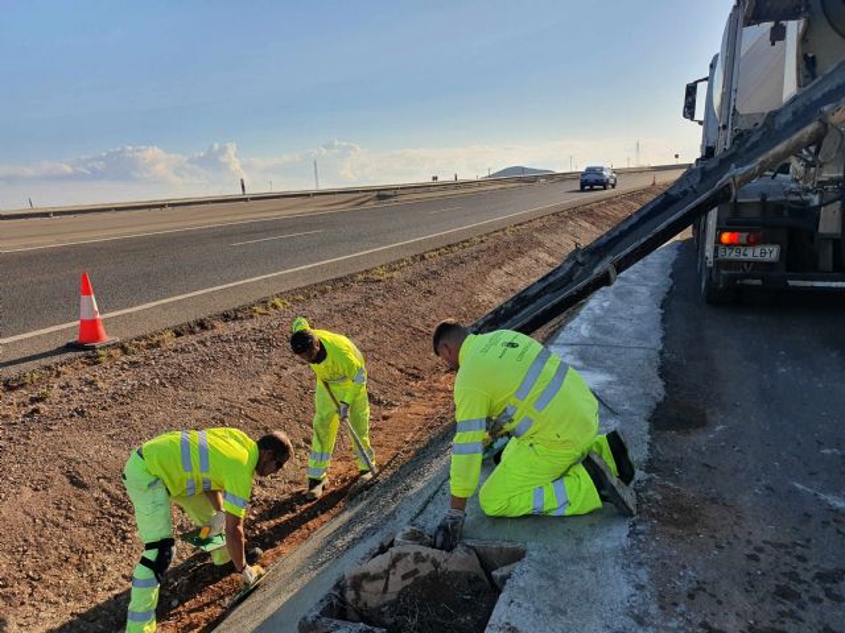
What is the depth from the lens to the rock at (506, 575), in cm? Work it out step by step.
Edges: (518, 563), (499, 590)
Actual span across the view ≈ 15.1 cm
Apparent span = √((518 - 499)² + (590 - 563)²) = 33 px
Focal length ≈ 630 px
Depth = focal length × actual span / apparent span = 630 × 15.1 / 33 = 288.3 cm
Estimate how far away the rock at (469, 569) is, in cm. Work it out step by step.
Edges: (447, 563), (491, 585)
Actual span across the view ≈ 23.2 cm
Apparent span = √((491 - 447)² + (585 - 563)²) = 49 px
Depth = focal length × actual span / apparent span = 630 × 23.2 / 49 = 298.3 cm
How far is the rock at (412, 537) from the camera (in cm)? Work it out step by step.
Edges: (394, 537), (431, 540)
Actual span across the view ≈ 19.1 cm
Apparent span = √((431 - 394)² + (540 - 537)²) = 37 px
Depth = focal length × actual span / apparent span = 630 × 19.1 / 37 = 325.2 cm
